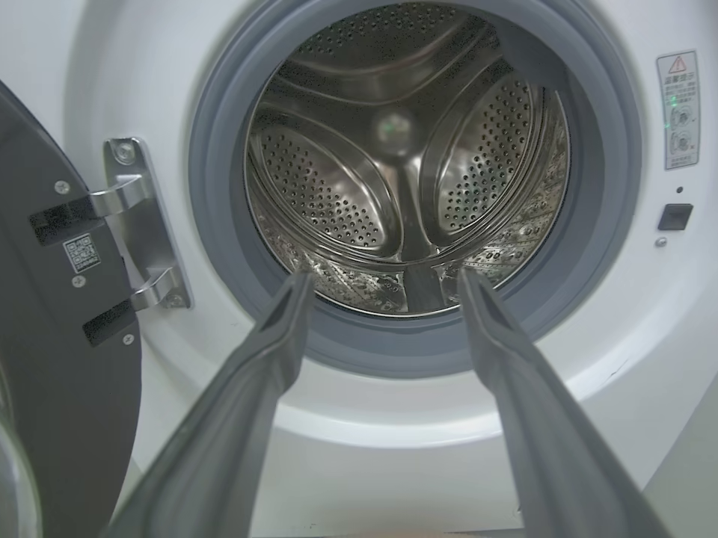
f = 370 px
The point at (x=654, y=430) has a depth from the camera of 37.8cm.
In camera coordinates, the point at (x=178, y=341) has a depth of 35.8cm.
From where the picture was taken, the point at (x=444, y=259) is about 73.2cm away.
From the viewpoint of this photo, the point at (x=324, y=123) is 61.6cm away.
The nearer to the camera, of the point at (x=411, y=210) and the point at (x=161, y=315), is the point at (x=161, y=315).
